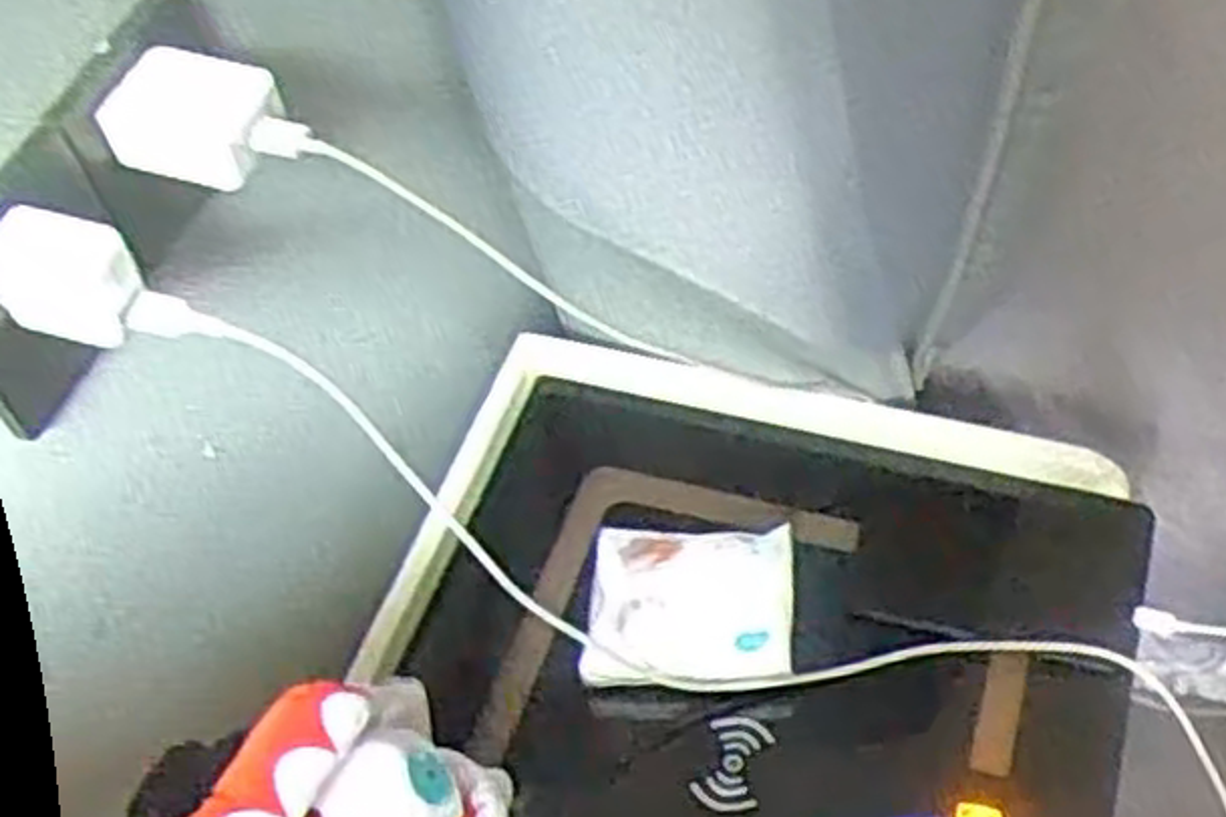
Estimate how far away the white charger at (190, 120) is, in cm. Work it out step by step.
Endpoints: (119, 80), (284, 120)
Real size ≈ 6.4 cm
Size in pixels = sqrt((284 - 119)^2 + (120 - 80)^2) = 170 px
Focal length ≈ 1400 px
Depth = focal length * real size / size in pixels = 1400 * 6.4 / 170 = 52.7 cm
